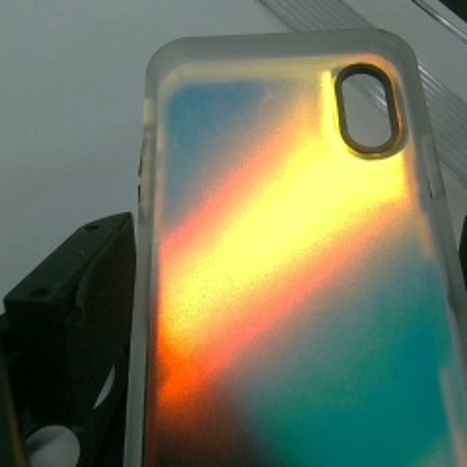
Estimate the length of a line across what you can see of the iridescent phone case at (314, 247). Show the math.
Physical size ≈ 6.5 cm
Edge pixels: (139, 247), (454, 247)
Apparent size = 454 − 139 = 315 px
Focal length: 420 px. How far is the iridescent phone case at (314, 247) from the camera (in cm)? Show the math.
Distance = focal length × physical size ÷ apparent size = 420 × 6.5 ÷ 315 = 8.7 cm
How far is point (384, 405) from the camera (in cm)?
7.8
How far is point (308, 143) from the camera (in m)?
0.094
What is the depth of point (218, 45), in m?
0.100
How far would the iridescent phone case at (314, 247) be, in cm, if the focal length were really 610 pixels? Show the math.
Distance = focal length × physical size ÷ apparent size = 610 × 6.5 ÷ 315 = 12.6 cm
